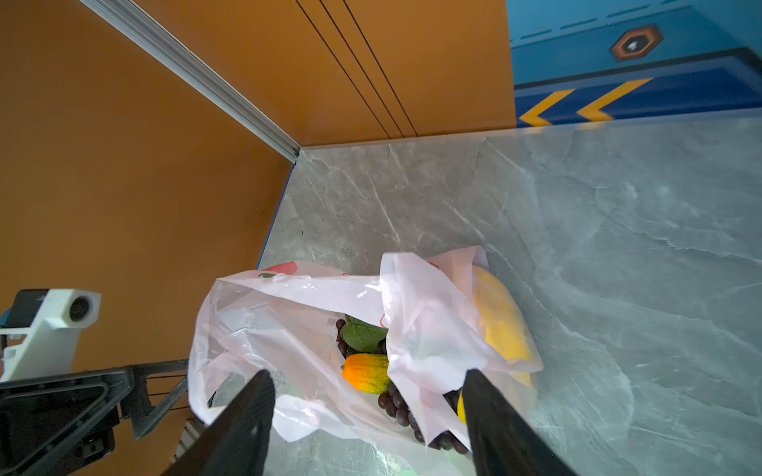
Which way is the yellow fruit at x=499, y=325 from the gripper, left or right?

right

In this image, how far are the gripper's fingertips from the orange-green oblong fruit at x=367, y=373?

~11 inches

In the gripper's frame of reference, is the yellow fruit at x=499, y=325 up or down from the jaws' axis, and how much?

6 inches down

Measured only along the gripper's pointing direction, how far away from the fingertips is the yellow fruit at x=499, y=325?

~7 inches

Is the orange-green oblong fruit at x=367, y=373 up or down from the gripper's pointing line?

down

